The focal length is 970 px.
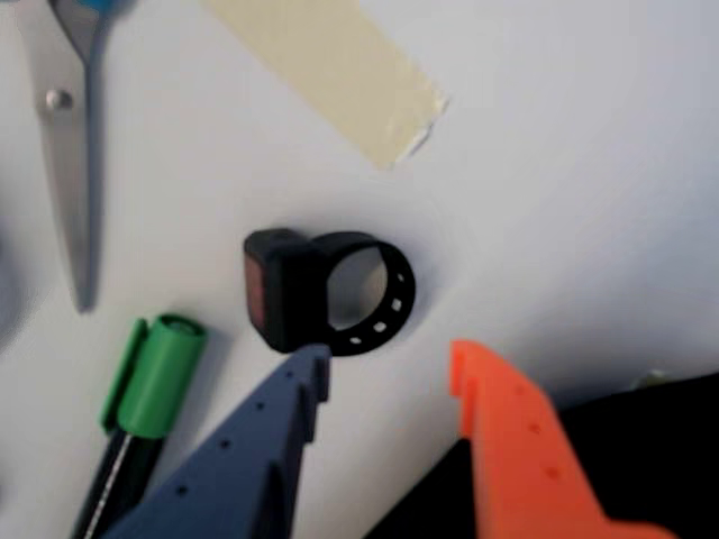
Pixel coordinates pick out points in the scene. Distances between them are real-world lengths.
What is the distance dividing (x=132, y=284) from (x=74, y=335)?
0.017 m

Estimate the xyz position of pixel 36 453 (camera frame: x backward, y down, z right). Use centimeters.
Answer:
(-22.4, 4.6, -7.4)

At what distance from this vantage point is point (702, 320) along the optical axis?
0.259 m

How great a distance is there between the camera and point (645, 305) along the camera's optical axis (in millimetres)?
255

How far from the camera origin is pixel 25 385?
0.221 m

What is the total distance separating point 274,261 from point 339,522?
78mm

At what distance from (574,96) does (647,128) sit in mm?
22

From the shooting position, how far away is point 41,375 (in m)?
0.222

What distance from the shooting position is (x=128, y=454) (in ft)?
0.725

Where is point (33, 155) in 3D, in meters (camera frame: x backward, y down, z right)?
(-0.216, -0.022, -0.072)

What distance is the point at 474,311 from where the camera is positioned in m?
0.244

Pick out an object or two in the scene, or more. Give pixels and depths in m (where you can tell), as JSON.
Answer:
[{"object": "green-capped marker", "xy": [157, 376], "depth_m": 0.218}, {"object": "bag", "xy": [663, 448]}, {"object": "bike light", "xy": [294, 294], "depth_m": 0.209}]

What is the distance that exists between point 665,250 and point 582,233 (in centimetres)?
2.4

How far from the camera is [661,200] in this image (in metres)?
0.252

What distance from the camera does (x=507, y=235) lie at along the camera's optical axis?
0.244 metres
